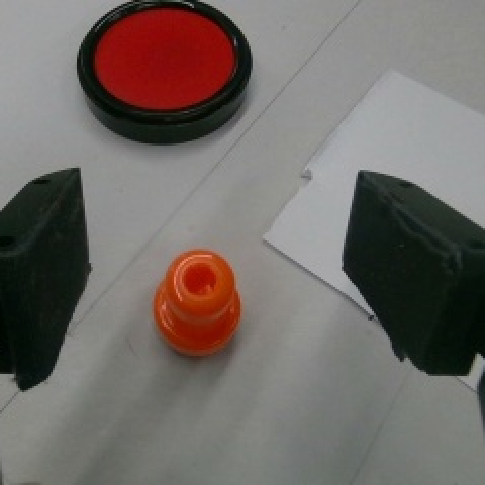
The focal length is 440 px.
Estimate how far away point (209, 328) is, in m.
0.121
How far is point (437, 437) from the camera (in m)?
0.127
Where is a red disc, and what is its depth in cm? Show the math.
Location: (164, 53)
Endpoints: (95, 59), (235, 59)
Size in pixels = 235 − 95 = 140 px
Actual size ≈ 5.4 cm
Depth = focal length × actual size ÷ size in pixels = 440 × 5.4 ÷ 140 = 17.0 cm
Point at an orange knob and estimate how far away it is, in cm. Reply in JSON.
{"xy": [199, 302], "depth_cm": 10.7}
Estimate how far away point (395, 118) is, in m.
0.175
